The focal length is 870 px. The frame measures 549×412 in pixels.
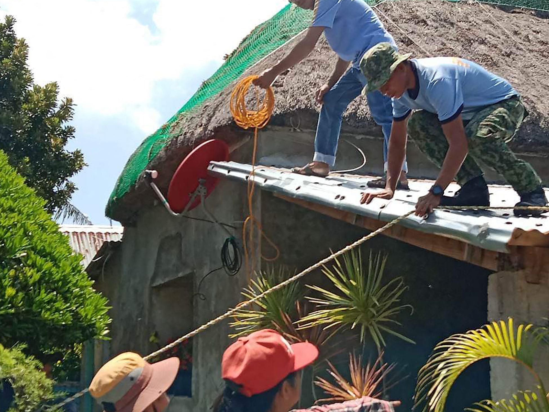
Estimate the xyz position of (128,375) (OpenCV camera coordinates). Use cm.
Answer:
(-52, 61, 313)

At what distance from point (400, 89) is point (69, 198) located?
462 inches

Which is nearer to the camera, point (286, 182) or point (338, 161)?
point (286, 182)

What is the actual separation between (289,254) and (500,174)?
2.35m

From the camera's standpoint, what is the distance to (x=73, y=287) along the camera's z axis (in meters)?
5.30

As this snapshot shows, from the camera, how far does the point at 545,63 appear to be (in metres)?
8.58

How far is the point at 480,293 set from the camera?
6.38 meters

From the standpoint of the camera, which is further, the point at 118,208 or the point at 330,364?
the point at 118,208

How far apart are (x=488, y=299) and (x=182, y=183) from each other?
361 cm

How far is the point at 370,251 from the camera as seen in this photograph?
20.0ft

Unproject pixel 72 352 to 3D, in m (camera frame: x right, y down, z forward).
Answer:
(-1.23, 0.90, 5.38)

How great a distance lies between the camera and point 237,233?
7379 millimetres

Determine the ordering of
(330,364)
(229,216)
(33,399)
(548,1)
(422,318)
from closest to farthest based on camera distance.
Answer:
(33,399), (330,364), (422,318), (229,216), (548,1)

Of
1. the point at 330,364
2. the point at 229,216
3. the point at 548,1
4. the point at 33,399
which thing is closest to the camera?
the point at 33,399

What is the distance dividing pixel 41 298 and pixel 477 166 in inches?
103

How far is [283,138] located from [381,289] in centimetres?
238

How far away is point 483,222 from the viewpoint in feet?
13.0

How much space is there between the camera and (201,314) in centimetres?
828

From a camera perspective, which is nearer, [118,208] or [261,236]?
[261,236]

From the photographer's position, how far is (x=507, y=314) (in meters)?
4.09

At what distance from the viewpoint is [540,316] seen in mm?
4049

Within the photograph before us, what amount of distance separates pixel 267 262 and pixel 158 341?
330cm

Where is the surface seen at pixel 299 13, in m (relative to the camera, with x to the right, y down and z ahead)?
(0.26, -1.94, 8.92)
